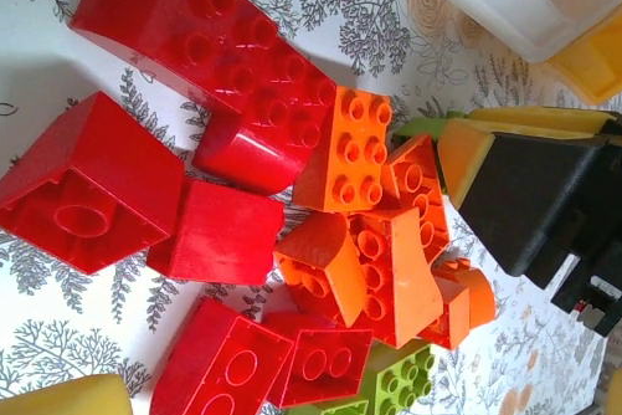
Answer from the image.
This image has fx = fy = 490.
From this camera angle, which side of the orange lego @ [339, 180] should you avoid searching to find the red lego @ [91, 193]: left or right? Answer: Right.
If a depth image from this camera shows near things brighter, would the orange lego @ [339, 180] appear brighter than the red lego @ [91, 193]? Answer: No.
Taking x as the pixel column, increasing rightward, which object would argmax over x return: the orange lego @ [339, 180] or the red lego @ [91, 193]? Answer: The orange lego.
